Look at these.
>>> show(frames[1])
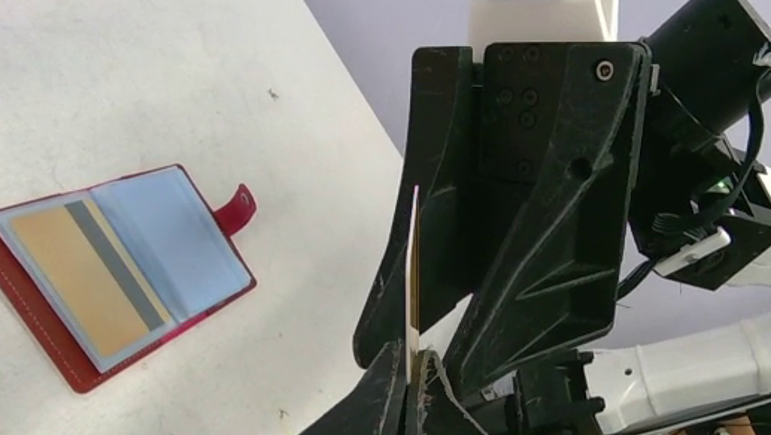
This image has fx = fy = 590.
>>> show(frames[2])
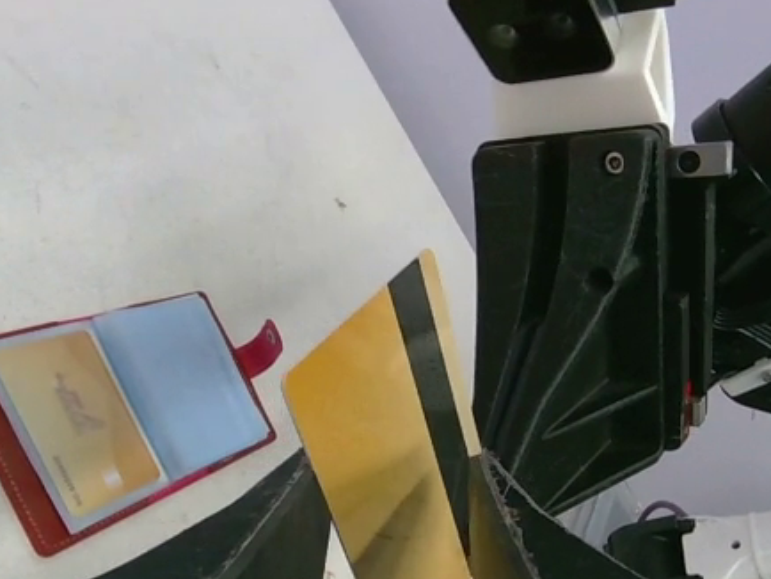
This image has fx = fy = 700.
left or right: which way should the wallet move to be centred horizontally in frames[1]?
right
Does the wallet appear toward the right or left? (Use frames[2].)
left
